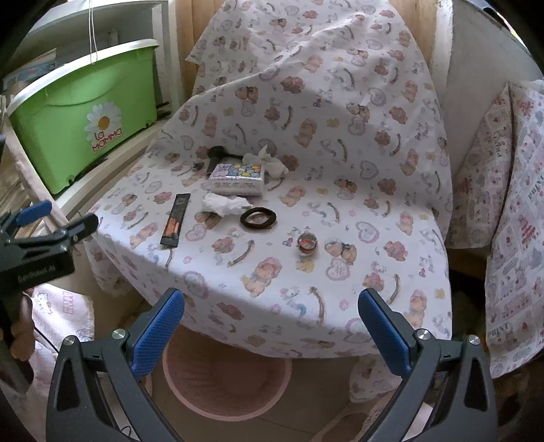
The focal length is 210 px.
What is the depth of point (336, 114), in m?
0.25
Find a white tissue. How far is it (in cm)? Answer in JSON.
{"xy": [220, 204], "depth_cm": 24.8}
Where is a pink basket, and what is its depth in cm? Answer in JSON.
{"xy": [221, 381], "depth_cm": 43.5}
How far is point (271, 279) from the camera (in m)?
0.20
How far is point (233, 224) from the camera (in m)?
0.25
